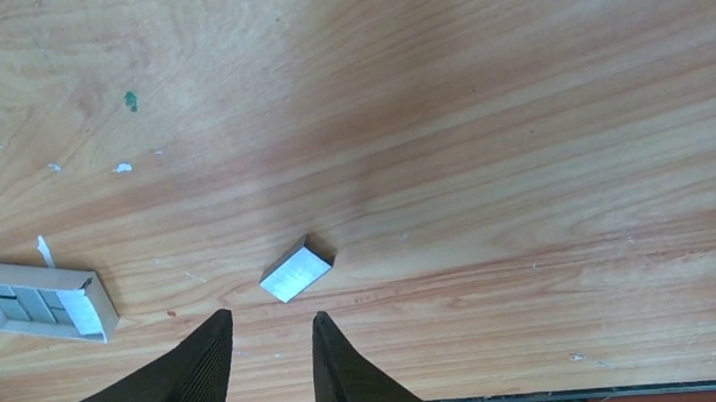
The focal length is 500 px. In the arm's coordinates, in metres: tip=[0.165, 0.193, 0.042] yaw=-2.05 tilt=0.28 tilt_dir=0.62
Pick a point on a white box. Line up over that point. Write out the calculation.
White box: pixel (35, 301)
Where the gripper would land: (292, 260)
Error right in the picture ≈ -0.111 m
Error up in the picture ≈ -0.045 m
Picture right, in the arm's axes = (cos(yaw), sin(yaw)) = (cos(-2.05), sin(-2.05)) = (-0.461, -0.887)
Picture up, in the arm's axes = (-sin(yaw), cos(yaw)) = (0.887, -0.461)
Move = error right * picture right + error up * picture up = -0.111 * (-0.461, -0.887) + (-0.045) * (0.887, -0.461) = (0.011, 0.119) m
New position = tip + move = (0.165, 0.193) + (0.011, 0.119) = (0.176, 0.312) m
Distance to move = sqrt(0.011^2 + 0.119^2) = 0.120 m
Lined up before the move (within 0.02 m)? 0.120 >= 0.02, so no
